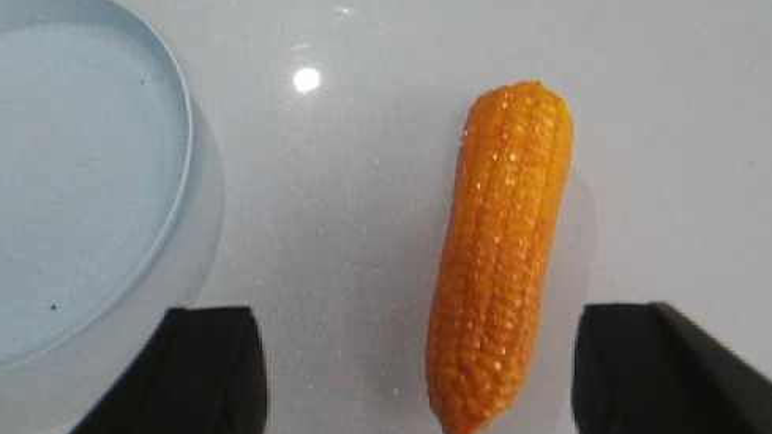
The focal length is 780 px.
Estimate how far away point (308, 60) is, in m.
0.369
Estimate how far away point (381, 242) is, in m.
0.328
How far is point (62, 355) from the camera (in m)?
0.320
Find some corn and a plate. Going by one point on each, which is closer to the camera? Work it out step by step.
Corn: pixel (501, 258), depth: about 27.9 cm
Plate: pixel (33, 180), depth: about 35.4 cm
Compare the depths: 27.9 < 35.4
Answer: corn
